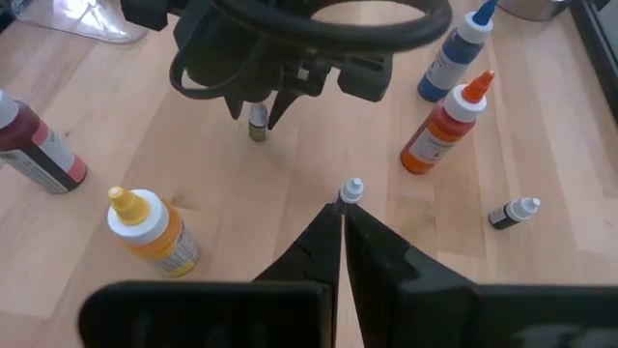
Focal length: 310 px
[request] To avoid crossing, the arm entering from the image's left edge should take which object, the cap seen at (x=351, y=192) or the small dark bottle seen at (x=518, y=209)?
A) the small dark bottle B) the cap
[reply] B
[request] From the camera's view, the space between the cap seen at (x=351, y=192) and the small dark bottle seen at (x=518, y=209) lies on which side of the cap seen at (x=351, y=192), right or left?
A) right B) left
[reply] A
